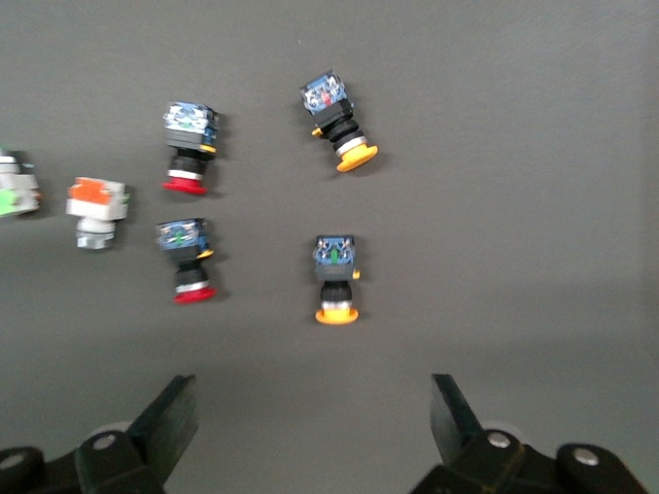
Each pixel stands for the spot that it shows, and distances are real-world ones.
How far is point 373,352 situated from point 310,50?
0.289 meters

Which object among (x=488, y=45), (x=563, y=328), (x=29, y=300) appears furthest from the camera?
(x=29, y=300)

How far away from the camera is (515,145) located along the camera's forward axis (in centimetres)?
35.5

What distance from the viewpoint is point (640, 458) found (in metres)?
0.393

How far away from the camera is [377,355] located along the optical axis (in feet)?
1.295

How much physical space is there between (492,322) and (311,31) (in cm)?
31.7

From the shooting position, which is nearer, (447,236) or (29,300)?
(447,236)

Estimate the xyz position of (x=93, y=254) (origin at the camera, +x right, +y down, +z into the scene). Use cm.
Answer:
(-24.1, 0.6, 39.8)

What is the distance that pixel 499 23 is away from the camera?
0.340 meters

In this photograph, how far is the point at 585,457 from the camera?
0.094 metres

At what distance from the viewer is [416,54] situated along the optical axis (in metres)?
0.349

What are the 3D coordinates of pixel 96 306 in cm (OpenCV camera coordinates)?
(-24.3, 5.9, 40.6)

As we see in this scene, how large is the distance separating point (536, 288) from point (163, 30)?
1.380 ft

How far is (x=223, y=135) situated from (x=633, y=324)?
425mm

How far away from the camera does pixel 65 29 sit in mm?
365

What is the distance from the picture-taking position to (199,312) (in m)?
0.400

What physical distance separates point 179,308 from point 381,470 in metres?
0.268

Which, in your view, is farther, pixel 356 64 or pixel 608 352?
pixel 608 352

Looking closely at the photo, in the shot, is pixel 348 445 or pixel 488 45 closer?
pixel 488 45

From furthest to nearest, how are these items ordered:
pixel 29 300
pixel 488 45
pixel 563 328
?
1. pixel 29 300
2. pixel 563 328
3. pixel 488 45

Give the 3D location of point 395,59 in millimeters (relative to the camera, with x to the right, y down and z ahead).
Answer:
(56, -168, 351)

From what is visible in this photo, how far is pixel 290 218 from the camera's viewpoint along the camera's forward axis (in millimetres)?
380

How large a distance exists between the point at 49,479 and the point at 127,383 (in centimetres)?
36.1
